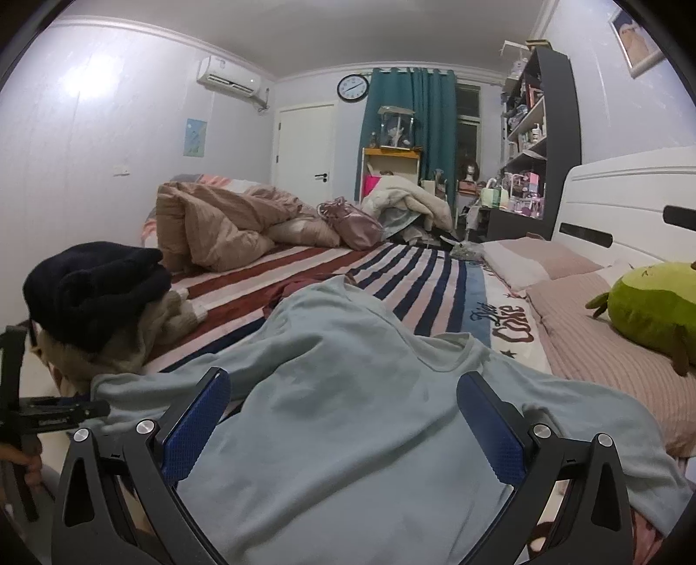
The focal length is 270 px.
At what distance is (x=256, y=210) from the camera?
901 millimetres

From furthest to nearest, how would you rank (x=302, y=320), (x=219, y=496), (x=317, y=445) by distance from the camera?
(x=302, y=320), (x=317, y=445), (x=219, y=496)

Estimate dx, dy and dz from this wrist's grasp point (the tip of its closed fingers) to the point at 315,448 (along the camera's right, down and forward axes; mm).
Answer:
(-28, 110, 95)

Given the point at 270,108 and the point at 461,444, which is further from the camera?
the point at 270,108

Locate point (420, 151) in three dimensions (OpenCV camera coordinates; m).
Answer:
(0.833, -1.550, 2.513)

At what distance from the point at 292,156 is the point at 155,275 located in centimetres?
345.4

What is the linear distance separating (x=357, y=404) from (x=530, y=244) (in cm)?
123.7

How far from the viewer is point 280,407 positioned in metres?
0.26

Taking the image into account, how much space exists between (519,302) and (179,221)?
1003 millimetres

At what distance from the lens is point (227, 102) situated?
229.6 centimetres

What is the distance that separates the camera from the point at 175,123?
5.926ft

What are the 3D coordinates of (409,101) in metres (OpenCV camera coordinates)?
(0.765, -2.214, 2.416)

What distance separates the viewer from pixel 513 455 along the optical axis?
60 mm

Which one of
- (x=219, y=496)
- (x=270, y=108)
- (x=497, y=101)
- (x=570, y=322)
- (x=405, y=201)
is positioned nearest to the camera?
(x=219, y=496)

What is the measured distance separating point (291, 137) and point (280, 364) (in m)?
3.69

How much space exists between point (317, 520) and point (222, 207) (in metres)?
0.86

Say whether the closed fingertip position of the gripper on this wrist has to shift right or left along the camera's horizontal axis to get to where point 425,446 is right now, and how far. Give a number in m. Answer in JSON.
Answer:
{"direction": "right", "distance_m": 0.082}

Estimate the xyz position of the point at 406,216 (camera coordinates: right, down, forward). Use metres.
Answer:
(0.459, -0.568, 1.854)

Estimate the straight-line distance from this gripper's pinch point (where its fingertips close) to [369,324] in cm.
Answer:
21.3

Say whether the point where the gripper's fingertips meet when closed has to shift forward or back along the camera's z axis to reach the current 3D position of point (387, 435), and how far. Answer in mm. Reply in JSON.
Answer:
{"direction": "forward", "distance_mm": 107}

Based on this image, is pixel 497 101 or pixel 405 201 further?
pixel 497 101

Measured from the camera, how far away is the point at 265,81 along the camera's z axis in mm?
2682

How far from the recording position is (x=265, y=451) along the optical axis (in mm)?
211

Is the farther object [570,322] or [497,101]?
[497,101]

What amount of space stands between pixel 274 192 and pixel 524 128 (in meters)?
2.01

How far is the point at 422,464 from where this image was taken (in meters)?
0.21

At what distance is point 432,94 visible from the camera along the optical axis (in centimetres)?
228.7
